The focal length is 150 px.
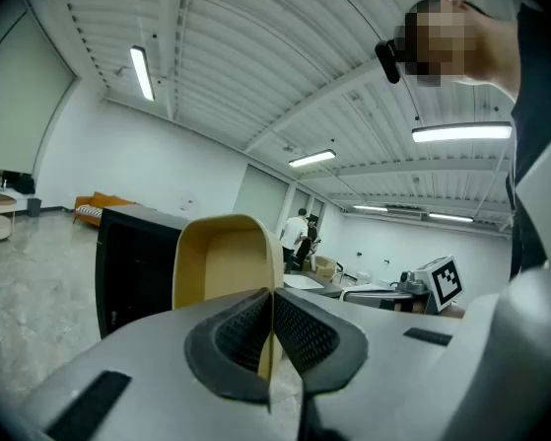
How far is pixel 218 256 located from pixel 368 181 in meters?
4.202

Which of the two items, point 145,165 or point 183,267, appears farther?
point 145,165

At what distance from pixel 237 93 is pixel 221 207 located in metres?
2.554

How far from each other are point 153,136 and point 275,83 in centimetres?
294.2

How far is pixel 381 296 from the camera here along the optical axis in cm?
18.3

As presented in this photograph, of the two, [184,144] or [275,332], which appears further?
[184,144]

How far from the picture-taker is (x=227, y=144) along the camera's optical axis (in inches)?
134.04

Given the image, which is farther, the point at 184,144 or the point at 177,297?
the point at 184,144

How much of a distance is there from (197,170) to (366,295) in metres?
3.845

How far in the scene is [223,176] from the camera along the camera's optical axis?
11.726 ft

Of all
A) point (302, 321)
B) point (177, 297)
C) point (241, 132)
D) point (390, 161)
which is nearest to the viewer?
point (302, 321)

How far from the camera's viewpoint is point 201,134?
10.312ft

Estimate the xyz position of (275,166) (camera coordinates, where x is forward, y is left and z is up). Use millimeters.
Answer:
(4083, -5, 1550)

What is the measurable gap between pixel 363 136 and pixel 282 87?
59.08 inches

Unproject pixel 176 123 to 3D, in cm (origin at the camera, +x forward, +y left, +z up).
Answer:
(272.7, 232.7, 228.6)

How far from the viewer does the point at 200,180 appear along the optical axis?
3.265 metres

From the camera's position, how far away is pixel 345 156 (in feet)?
9.279

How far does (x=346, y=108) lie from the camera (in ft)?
5.381

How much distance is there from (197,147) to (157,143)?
0.964 metres

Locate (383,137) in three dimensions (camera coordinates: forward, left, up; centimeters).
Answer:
(186.5, -172.2, 129.0)

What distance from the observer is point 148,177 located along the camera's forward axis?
258.1 cm

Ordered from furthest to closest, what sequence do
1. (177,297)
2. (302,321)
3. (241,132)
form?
(241,132) > (177,297) > (302,321)

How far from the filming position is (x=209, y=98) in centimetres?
208.5
